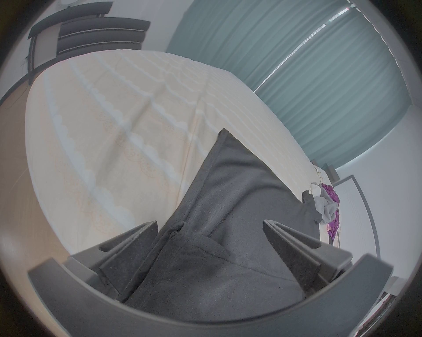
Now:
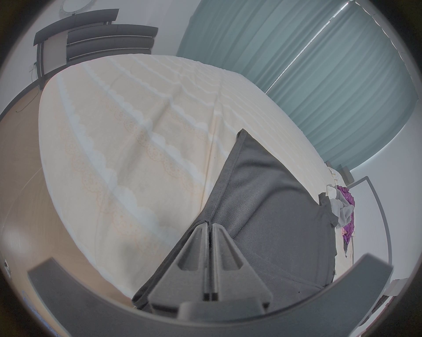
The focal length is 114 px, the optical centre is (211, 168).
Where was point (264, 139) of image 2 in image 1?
[247, 138]
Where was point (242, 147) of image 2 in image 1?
[222, 146]
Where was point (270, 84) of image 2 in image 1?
[260, 82]
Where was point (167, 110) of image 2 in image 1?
[148, 110]
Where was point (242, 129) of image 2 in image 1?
[224, 129]
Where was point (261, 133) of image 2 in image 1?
[244, 132]
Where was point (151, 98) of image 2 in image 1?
[132, 97]
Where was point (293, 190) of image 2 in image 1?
[274, 189]
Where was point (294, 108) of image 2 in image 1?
[282, 106]
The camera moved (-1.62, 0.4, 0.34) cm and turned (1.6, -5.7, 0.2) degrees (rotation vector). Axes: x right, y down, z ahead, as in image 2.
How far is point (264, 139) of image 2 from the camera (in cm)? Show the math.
In image 1: (247, 138)
Lens distortion: too large to triangulate
Depth by eye ≈ 29.1 cm
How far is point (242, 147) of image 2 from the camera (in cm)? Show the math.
In image 1: (222, 146)
Lens distortion: small
Corrected for the turn = (222, 146) rotated by (-1.6, 5.7, -0.2) degrees = (233, 149)
Shift in x = 233 − 242 = -9 px, too small to triangulate
Depth by eye ≈ 20.2 cm
